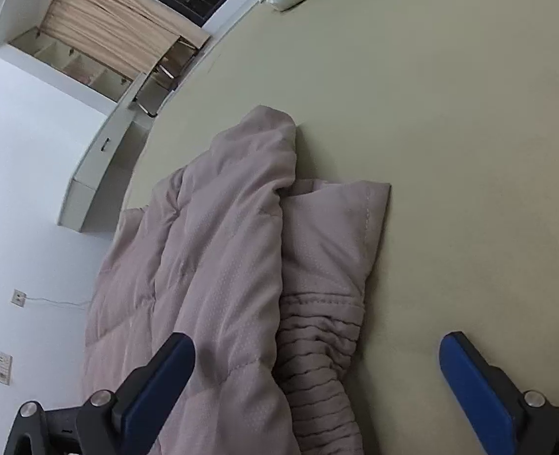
Q1. how far away is the spot at (253, 305) from the camera in this shot
Use mm. Just the number.
A1. 129

Q2. What's the 3D distance the spot at (111, 143) to the spot at (217, 32) in mm? Just the number.
A2. 1402

Q3. How much depth separates the spot at (524, 356) from the spot at (217, 32) in mm? Just the number.
A3. 2250

Q4. How far away from the viewer does the spot at (79, 107) sit in mm? Just the number.
A4. 1900

Q5. How far away from the viewer does the spot at (224, 359) sit in mm? Just the number.
A5. 121

